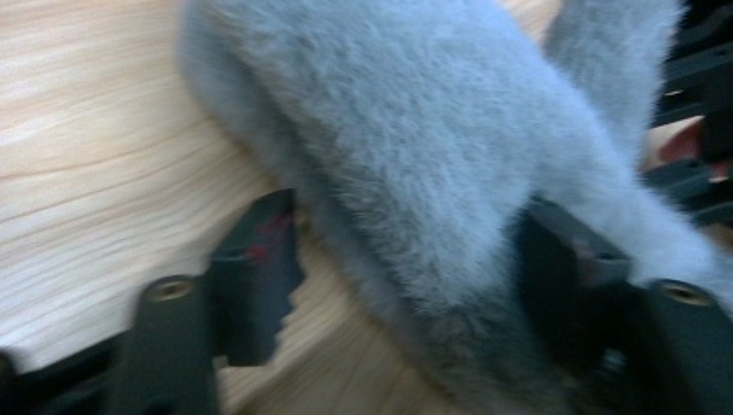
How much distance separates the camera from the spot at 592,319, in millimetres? 71 mm
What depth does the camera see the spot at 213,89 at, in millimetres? 99 mm
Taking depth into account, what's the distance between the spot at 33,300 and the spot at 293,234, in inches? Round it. 2 in
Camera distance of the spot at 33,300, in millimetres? 83 mm
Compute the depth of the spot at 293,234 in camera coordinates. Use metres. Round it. 0.09 m
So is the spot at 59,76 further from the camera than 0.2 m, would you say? no
